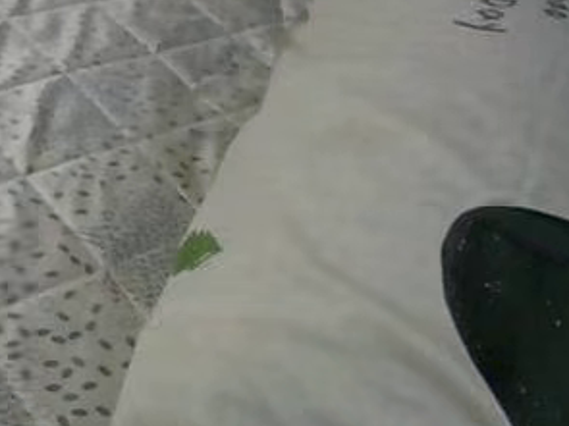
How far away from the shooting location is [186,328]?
1.263 ft

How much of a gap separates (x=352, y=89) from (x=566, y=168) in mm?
126

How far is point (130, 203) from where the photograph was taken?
55.8 centimetres

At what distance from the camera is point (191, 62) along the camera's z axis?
2.327 ft

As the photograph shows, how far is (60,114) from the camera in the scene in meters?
0.61

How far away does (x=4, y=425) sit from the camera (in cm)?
41.2

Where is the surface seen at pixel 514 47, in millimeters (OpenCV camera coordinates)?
(143, -106, 518)

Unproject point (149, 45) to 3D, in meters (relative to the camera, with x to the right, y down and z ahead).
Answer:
(-0.126, -0.155, 0.711)

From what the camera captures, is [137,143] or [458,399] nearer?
[458,399]

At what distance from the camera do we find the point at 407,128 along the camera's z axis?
0.45 meters

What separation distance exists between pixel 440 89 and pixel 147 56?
12.50 inches

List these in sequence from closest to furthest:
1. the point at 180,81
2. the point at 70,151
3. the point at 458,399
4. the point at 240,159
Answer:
the point at 458,399 → the point at 240,159 → the point at 70,151 → the point at 180,81

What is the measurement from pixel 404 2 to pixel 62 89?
0.28 m

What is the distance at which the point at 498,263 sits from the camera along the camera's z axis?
9.8 centimetres

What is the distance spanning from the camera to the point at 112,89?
0.65 metres

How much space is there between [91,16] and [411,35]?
0.34m

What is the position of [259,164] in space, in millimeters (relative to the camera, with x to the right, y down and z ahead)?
(-16, -28, 455)

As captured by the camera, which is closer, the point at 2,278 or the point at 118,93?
the point at 2,278

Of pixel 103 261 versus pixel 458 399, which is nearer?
pixel 458 399

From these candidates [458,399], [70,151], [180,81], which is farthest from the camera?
[180,81]

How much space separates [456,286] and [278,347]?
258mm

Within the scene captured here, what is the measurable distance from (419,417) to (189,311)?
0.12m

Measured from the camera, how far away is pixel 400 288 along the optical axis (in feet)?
1.21
